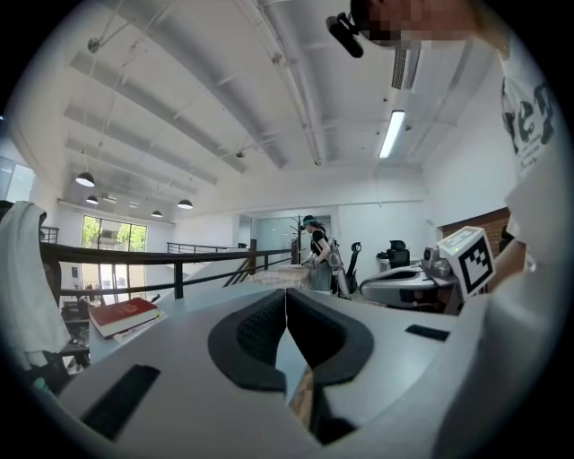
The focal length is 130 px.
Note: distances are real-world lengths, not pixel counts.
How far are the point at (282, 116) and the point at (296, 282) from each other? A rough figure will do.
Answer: ~3.1 m
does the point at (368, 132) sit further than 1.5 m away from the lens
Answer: Yep
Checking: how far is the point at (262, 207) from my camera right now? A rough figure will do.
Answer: ~4.4 m
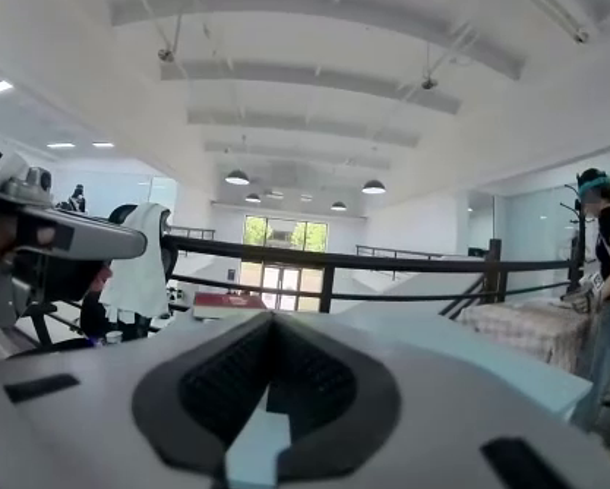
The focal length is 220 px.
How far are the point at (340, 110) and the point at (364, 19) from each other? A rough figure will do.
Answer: ~2.3 m
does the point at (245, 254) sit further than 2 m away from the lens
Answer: Nope
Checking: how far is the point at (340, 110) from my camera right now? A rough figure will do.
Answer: ~4.0 m
